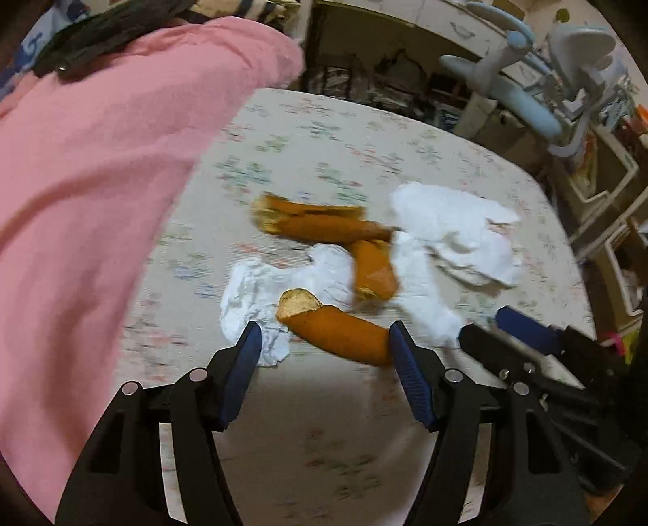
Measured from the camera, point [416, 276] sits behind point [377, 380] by 0.04 m.
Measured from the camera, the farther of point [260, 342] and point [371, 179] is point [371, 179].
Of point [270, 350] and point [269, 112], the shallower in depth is point [270, 350].
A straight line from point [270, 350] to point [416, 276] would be 0.11 m long.
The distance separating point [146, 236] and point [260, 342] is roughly 0.11 m.
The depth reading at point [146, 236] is 0.13 m.
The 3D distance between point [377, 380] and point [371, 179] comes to 0.16 m.
